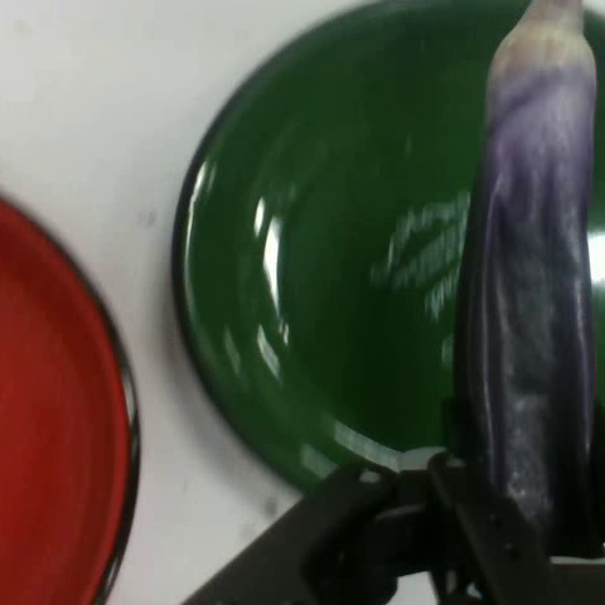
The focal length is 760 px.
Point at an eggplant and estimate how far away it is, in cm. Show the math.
Pixel: (523, 330)
Endpoints: (460, 276), (589, 277)
Size in pixels = sqrt((589 - 460)^2 + (277 - 276)^2) = 129 px
Actual size ≈ 2.8 cm
Distance from the camera = focal length * actual size / size in pixels = 760 * 2.8 / 129 = 16.5 cm
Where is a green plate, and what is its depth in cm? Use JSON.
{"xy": [324, 201], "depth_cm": 30.6}
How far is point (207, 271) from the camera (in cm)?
27.6
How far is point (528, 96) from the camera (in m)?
0.167
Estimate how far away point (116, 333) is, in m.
0.274
